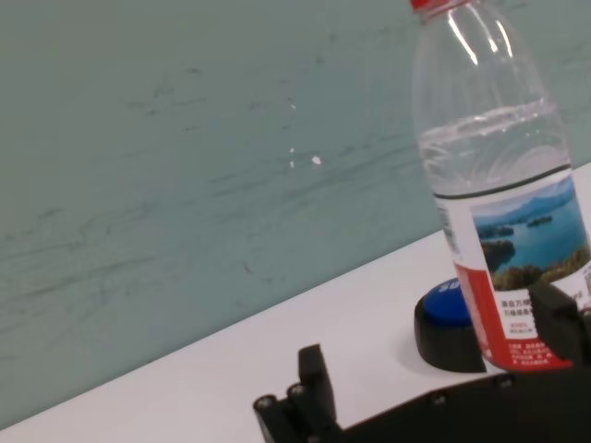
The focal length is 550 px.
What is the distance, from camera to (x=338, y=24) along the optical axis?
0.555 m

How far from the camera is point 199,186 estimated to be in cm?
52.5

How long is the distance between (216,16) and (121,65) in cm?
9.8

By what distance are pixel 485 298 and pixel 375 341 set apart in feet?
0.567

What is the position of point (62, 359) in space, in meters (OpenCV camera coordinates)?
(-0.214, 0.114, 0.500)

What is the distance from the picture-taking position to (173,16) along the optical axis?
1.635 feet

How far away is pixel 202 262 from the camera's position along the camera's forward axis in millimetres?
535

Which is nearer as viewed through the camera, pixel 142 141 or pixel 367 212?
pixel 142 141

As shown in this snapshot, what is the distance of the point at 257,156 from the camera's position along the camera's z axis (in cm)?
54.2

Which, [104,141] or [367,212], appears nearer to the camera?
[104,141]

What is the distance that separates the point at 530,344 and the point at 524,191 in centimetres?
7.2

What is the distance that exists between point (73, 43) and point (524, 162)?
1.299ft

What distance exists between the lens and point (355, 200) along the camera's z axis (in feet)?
1.920

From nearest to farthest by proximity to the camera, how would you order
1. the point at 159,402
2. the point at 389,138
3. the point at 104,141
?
the point at 159,402 → the point at 104,141 → the point at 389,138

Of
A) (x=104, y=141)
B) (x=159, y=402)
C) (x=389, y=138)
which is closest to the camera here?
(x=159, y=402)

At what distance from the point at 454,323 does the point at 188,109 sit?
313 mm

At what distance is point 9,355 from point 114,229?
0.457ft

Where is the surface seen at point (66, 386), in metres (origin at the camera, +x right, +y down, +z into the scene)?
(-0.212, 0.139, 0.504)

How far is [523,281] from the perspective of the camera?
0.245 meters

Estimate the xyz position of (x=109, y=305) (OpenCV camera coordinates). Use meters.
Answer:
(-0.176, 0.068, 0.510)

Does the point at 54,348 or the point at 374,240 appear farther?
the point at 374,240

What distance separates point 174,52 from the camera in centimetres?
50.3

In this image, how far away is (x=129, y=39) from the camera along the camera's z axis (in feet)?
1.602
